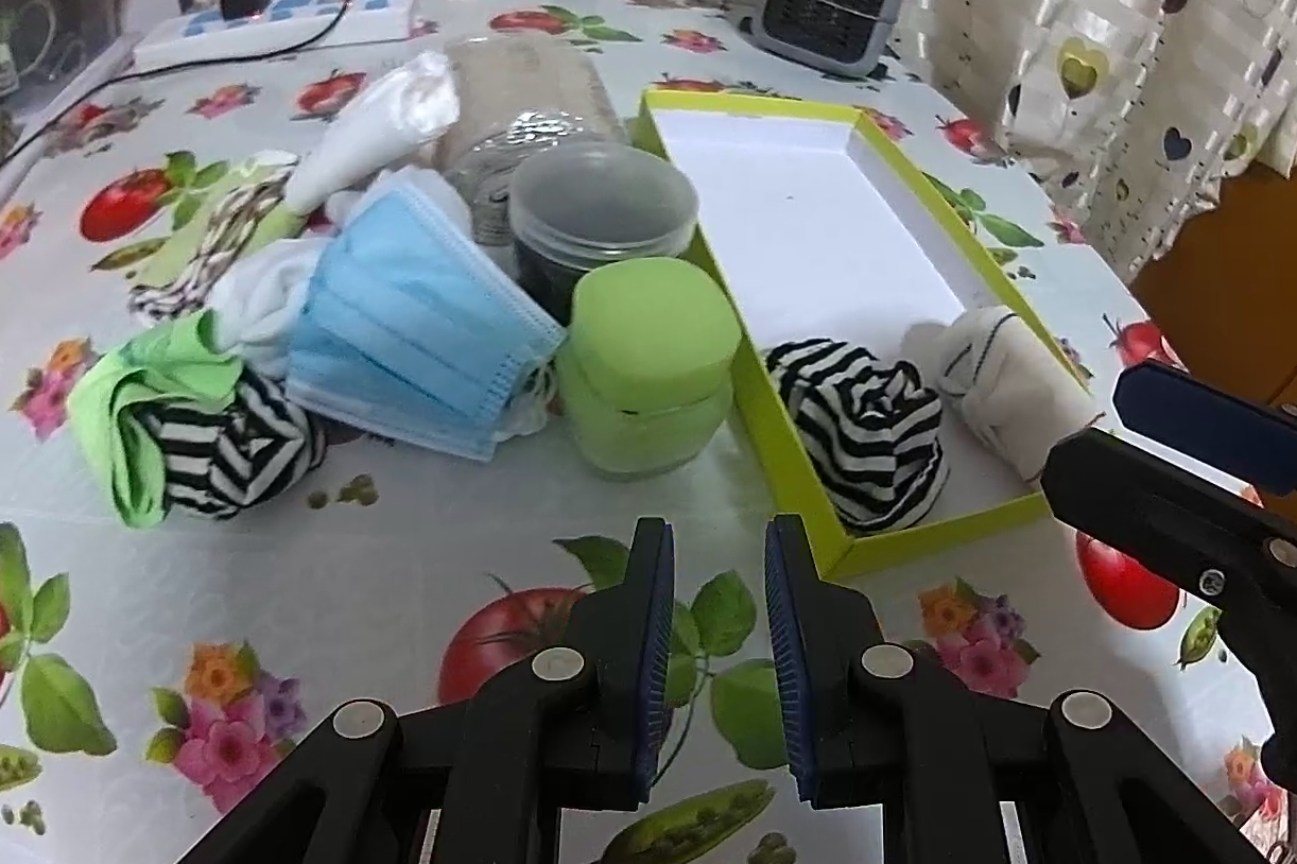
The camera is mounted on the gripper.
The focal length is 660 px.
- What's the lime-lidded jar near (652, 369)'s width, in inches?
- 2.2 inches
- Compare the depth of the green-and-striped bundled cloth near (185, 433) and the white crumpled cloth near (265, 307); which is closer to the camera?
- the green-and-striped bundled cloth
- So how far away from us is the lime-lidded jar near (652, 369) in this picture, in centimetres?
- 18.4 centimetres
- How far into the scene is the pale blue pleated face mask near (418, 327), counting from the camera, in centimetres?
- 18.9 centimetres
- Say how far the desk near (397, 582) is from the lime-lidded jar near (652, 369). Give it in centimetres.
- 10.5 centimetres
